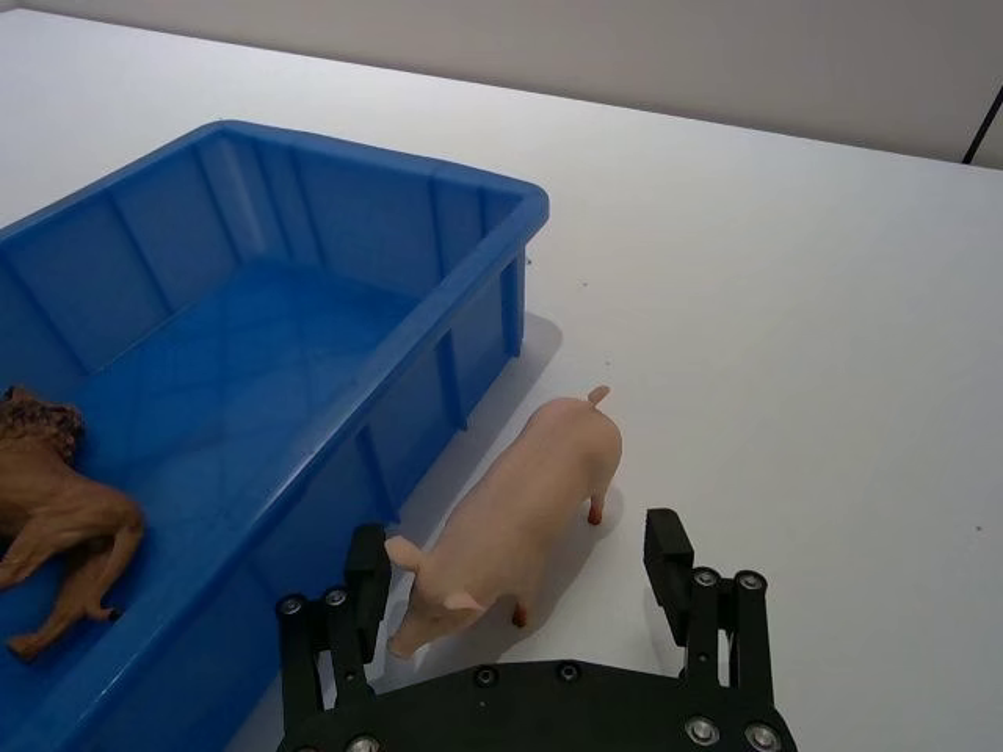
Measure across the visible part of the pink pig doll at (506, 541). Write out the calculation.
Real span ≈ 8.9 cm
Edge pixels: (391, 644), (621, 440)
Span in pixels = √((621 - 391)² + (644 - 440)²) = 307 px
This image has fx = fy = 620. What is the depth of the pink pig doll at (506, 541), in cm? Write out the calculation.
Depth = focal length · real span / span in pixels = 620 · 8.9 / 307 = 18.0 cm
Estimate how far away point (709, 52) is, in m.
0.424
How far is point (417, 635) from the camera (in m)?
0.162
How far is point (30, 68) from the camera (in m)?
0.574
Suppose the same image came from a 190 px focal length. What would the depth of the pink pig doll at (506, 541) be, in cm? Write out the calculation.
Depth = focal length · real span / span in pixels = 190 · 8.9 / 307 = 5.5 cm
